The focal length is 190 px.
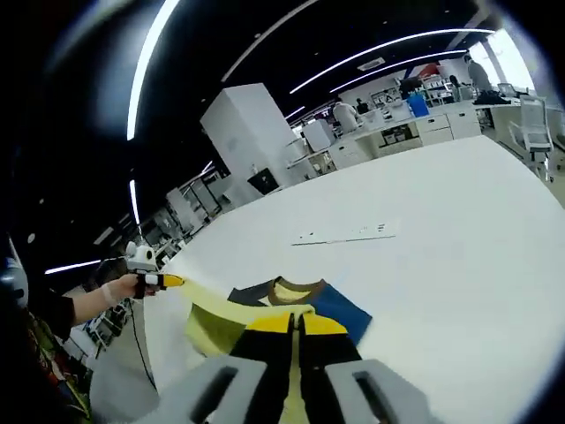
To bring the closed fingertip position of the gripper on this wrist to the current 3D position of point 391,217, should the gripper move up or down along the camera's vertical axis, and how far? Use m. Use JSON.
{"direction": "up", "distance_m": 0.070}

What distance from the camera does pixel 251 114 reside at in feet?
8.422

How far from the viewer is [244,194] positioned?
7.462ft

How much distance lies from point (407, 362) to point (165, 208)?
6.692 m

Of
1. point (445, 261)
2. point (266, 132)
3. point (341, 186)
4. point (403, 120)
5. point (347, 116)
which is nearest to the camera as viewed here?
point (445, 261)

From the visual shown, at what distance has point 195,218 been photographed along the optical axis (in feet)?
17.914

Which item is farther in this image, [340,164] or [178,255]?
[340,164]

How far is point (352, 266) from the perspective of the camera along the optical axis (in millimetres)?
340

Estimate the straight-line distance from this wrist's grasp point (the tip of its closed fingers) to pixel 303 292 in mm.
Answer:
223

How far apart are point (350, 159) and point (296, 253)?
198.1 cm

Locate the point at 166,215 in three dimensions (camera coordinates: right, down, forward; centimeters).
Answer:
(-419.7, -29.2, 515.1)

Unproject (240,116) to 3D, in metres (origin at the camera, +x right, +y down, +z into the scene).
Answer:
(-0.807, -1.668, 2.452)

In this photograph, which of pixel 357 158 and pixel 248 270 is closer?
pixel 248 270

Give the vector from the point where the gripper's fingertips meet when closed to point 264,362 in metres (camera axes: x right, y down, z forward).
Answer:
(-0.022, -0.002, -0.071)

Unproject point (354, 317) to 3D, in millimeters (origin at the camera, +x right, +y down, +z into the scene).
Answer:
(89, 135, 234)

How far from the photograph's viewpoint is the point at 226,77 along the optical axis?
228.4 centimetres

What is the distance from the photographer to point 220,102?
2.450 metres

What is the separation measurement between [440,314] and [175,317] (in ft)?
2.346

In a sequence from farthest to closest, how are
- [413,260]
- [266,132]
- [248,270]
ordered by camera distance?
1. [266,132]
2. [248,270]
3. [413,260]

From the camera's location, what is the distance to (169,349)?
34.4 cm

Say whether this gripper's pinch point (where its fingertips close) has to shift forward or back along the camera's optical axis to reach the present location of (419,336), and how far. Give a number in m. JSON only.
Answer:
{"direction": "forward", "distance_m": 0.030}

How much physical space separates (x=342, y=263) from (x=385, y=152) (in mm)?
4046

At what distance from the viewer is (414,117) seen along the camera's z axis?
1489 mm

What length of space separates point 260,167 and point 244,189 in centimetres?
75.8

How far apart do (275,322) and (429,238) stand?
1.062 ft

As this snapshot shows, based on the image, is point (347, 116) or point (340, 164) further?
point (347, 116)

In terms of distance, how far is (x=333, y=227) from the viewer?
504 millimetres
